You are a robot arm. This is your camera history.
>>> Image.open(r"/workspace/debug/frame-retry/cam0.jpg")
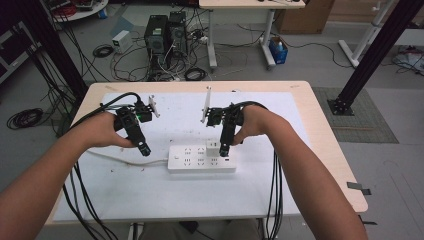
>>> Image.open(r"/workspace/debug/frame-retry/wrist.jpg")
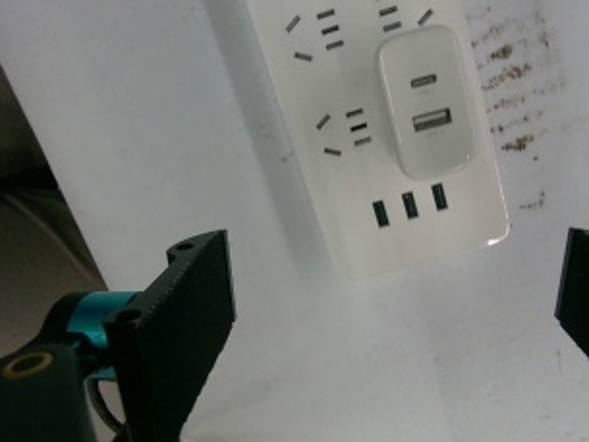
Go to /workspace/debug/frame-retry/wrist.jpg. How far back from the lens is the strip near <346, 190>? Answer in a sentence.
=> The strip near <346, 190> is at a depth of 19.2 centimetres.
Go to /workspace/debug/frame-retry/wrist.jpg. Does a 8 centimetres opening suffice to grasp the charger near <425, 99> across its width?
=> Yes
